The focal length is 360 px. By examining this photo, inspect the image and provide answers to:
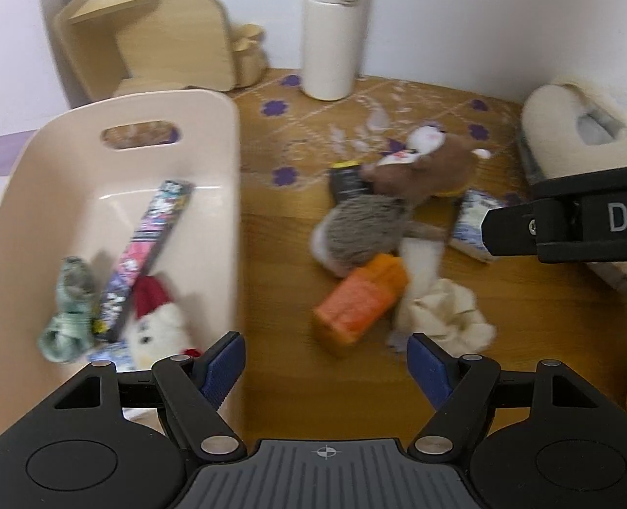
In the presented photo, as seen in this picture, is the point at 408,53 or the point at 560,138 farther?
the point at 408,53

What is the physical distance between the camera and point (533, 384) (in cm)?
7.7

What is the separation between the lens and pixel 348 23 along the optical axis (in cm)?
30.4

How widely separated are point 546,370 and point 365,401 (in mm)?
206

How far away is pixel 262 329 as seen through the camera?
0.954 ft

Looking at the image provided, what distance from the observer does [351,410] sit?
0.868 feet

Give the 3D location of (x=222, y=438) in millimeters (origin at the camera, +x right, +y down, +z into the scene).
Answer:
(-18, 36, 63)

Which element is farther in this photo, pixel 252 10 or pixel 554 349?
pixel 252 10

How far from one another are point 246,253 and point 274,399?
0.13 metres

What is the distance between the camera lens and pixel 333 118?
38.9cm

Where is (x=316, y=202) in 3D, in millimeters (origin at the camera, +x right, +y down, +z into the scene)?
(3, -49, 342)

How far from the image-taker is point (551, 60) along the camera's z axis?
1.136ft

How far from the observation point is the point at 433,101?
40.9 cm

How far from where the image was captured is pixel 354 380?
27.4 cm

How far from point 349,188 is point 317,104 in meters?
0.15

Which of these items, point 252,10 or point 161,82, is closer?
point 252,10

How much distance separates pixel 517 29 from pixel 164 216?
44.4 cm
